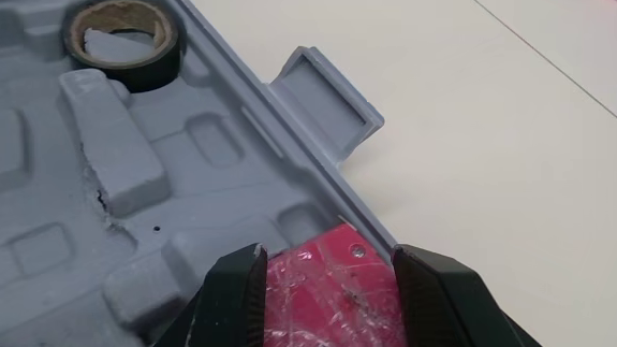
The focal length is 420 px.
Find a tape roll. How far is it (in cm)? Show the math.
Location: (111, 15)
Opposite edges: (73, 11), (180, 66)
Span in pixels = √((180 - 73)² + (66 - 11)²) = 120 px
Physical span ≈ 4.6 cm
Depth = focal length · physical span / span in pixels = 420 · 4.6 / 120 = 16.1 cm
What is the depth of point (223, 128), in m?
0.143
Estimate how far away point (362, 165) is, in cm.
15.4
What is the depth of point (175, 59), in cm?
15.3
